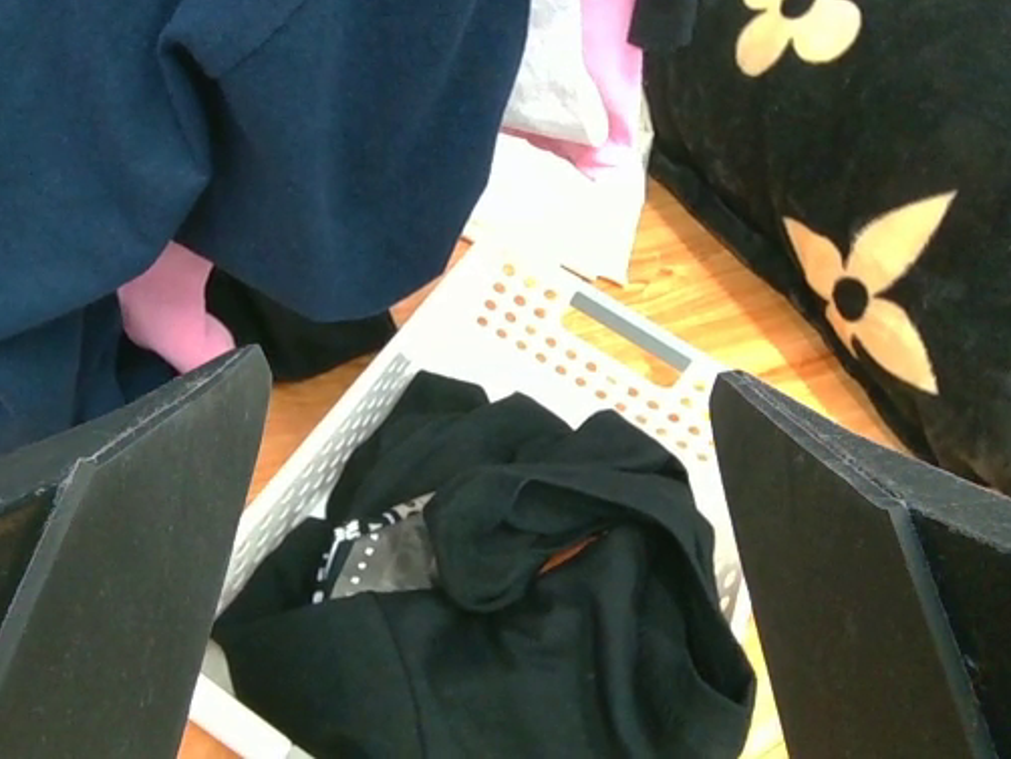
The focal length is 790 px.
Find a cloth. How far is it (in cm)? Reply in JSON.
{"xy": [607, 653], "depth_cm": 31.5}
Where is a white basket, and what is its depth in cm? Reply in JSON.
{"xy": [490, 331], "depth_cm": 50.7}
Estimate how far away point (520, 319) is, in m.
0.492
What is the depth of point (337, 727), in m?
0.288
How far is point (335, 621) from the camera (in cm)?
30.7
